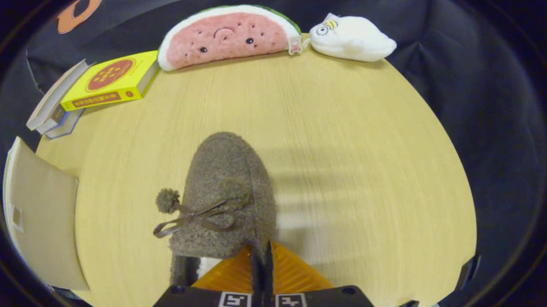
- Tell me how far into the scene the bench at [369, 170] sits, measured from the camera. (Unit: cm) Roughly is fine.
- 22 cm.
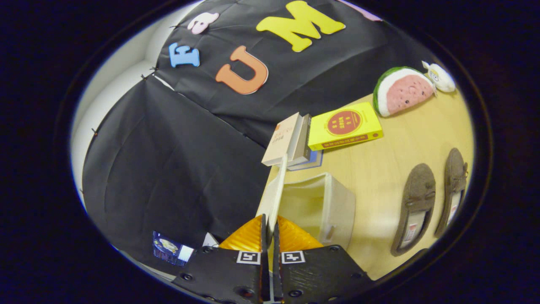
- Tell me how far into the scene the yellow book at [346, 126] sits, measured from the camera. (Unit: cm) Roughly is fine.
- 42 cm.
